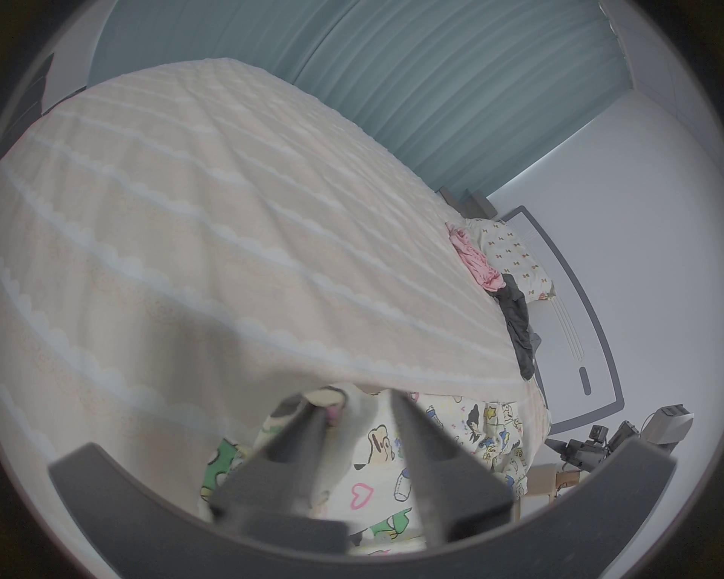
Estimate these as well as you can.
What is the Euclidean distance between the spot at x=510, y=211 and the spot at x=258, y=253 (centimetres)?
approx 180.8 cm

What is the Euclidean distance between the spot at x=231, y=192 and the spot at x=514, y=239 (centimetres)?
approx 155.8 cm

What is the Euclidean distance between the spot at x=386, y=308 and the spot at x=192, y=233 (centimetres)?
approx 23.5 cm

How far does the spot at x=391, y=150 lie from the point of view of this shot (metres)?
1.134 m, roughly.

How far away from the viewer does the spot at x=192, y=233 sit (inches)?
Roughly 5.4 in from the viewpoint.

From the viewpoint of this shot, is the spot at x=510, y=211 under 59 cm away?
No

